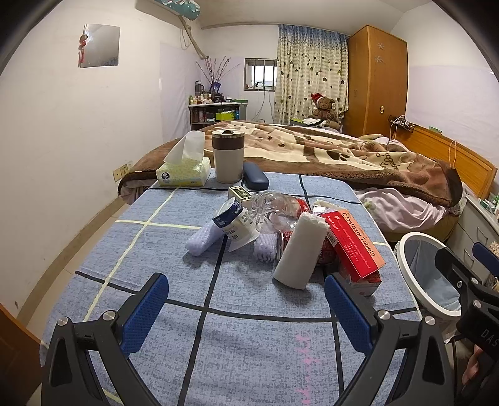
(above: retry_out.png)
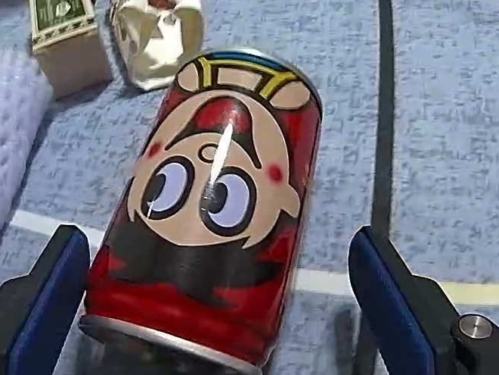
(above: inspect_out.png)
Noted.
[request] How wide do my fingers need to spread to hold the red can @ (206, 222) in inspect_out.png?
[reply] 0.044 metres.
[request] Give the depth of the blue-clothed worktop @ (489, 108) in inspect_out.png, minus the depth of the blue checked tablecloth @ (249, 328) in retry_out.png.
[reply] -0.035 metres.
